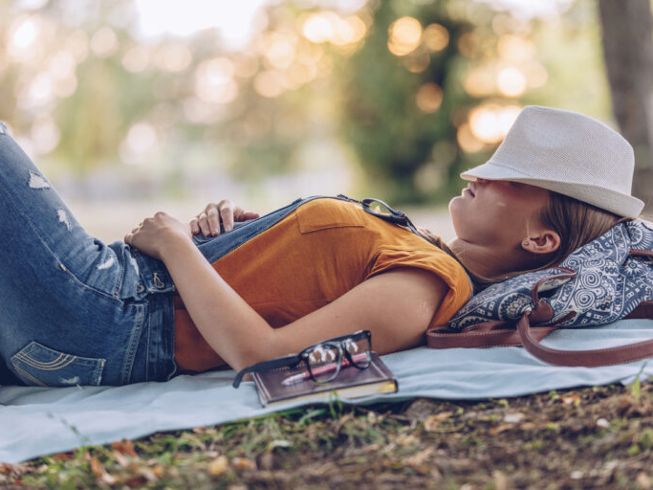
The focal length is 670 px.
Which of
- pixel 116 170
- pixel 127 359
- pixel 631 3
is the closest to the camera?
pixel 127 359

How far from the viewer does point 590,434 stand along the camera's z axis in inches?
80.3

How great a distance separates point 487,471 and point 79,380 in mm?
1630

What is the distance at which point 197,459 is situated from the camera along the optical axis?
6.70ft

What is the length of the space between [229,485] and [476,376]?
1.04 metres

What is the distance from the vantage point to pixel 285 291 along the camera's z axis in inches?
104

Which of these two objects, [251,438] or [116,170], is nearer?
[251,438]

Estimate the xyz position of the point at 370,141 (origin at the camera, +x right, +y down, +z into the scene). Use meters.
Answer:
(0.98, -2.32, 14.89)

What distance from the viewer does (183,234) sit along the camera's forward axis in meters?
2.69

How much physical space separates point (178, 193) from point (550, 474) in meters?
21.8

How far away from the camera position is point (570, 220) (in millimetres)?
2873

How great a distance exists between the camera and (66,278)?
2420 millimetres

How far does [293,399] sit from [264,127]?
18532mm

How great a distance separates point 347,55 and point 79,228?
13568mm

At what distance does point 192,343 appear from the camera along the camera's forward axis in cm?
270

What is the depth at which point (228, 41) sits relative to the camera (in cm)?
2167

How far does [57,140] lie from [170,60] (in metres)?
6.57

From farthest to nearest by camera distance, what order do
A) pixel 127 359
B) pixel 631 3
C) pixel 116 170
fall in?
pixel 116 170
pixel 631 3
pixel 127 359

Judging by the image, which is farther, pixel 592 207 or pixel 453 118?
pixel 453 118

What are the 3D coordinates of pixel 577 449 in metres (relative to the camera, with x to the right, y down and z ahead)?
(0.74, 0.60, 1.96)

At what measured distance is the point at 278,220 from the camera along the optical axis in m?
2.73

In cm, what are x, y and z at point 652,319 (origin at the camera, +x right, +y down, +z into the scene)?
(143, 33, 293)

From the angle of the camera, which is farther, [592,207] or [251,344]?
[592,207]
